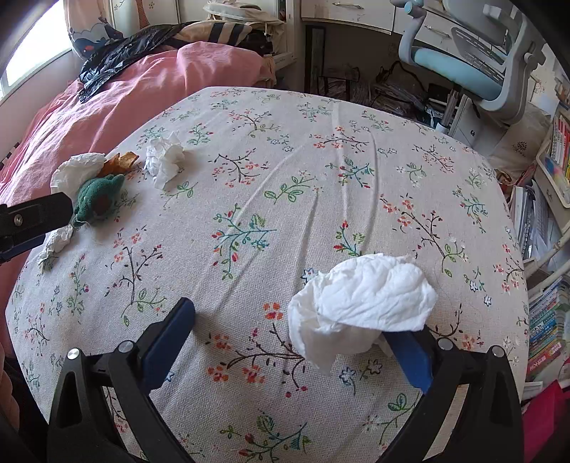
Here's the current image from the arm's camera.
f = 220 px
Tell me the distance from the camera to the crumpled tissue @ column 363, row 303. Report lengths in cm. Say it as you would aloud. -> Six centimetres.
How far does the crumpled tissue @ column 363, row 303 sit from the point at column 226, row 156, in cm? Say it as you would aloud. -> Seventeen centimetres.
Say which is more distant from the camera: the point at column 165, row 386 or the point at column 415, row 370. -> The point at column 165, row 386.
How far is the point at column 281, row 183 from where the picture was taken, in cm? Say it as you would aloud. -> Sixteen centimetres.
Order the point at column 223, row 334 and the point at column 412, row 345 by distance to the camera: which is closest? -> The point at column 412, row 345.
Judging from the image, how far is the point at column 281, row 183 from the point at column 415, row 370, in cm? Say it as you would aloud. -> Fourteen centimetres.
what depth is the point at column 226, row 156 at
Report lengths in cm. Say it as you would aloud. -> Eighteen centimetres.
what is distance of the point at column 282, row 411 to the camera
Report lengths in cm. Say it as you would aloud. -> Eight centimetres.
